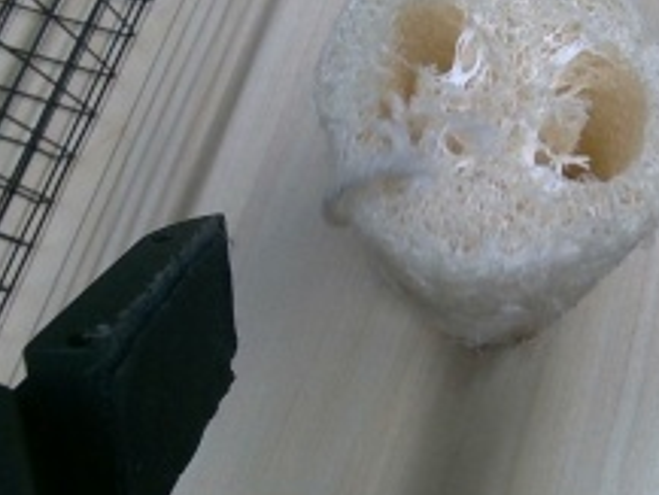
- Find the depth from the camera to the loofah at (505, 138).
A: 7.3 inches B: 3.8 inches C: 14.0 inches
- B
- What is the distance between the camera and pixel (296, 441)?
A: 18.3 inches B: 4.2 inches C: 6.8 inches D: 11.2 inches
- C
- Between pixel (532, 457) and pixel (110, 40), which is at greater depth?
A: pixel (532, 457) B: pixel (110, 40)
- B
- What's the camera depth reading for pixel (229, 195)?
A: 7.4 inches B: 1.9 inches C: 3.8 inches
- A
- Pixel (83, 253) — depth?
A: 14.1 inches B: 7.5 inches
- B
